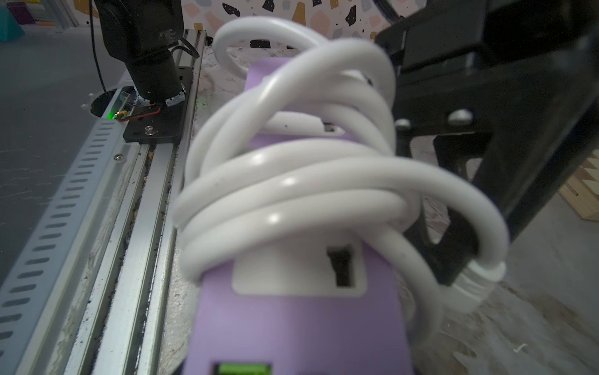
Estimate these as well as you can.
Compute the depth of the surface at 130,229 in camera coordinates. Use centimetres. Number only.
22.6
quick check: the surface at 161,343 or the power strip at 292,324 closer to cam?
power strip at 292,324
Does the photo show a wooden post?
nope
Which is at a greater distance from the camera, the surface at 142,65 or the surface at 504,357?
surface at 142,65
